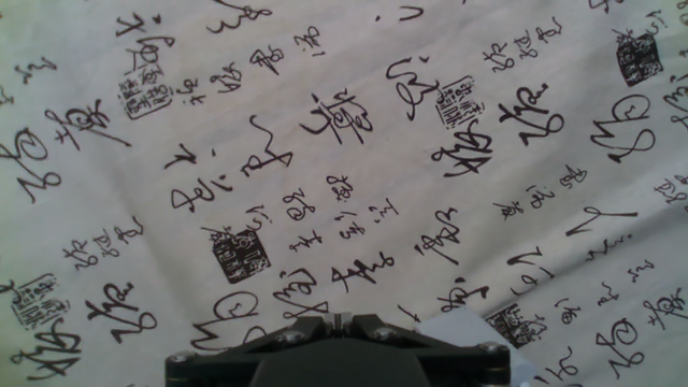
The estimated depth of the surface at column 591, row 103 from the camera is 34cm.
The estimated depth of the surface at column 389, row 61 from the camera is 32cm.
The estimated depth of the surface at column 252, row 321 from the camera is 33cm.
The estimated depth of the surface at column 345, row 181 from the camera is 33cm.
The estimated depth of the surface at column 616, row 278 from the camera is 36cm.
